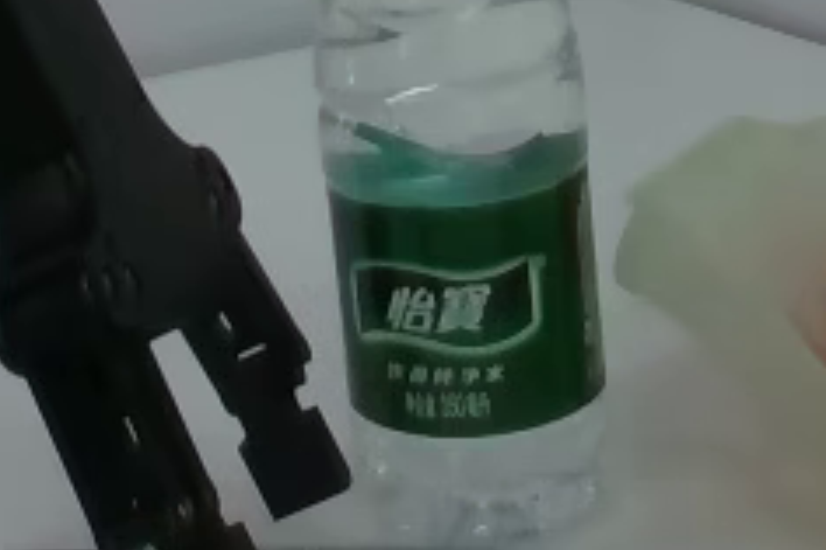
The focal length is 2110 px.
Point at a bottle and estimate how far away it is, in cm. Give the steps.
Location: (449, 75)
Edges: (322, 150), (584, 128)
Apparent size = sqrt((584 - 322)^2 + (150 - 128)^2) = 263 px
Actual size: about 5.7 cm
Depth = focal length * actual size / apparent size = 2110 * 5.7 / 263 = 45.7 cm
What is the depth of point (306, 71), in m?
0.91
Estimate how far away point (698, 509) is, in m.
0.48
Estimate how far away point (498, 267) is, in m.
0.45
